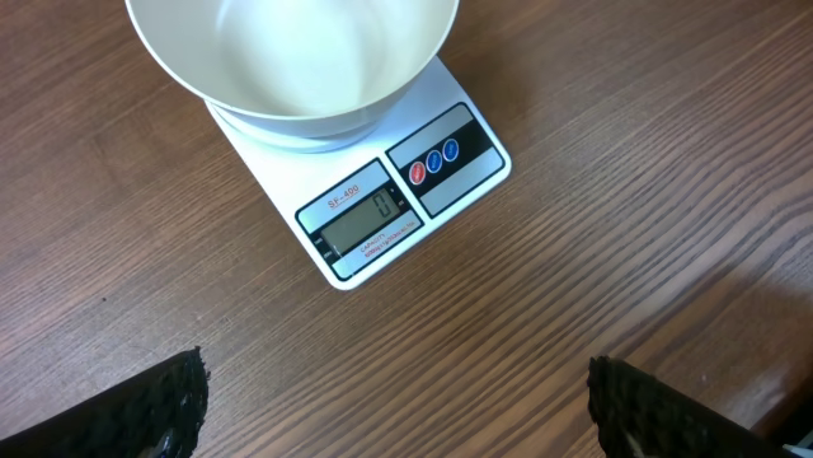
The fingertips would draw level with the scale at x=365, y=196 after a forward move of 184 mm.
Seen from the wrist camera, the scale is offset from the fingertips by 28 mm to the left.
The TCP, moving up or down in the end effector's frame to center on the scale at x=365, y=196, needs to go 28 mm down.
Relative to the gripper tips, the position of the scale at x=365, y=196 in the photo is higher.
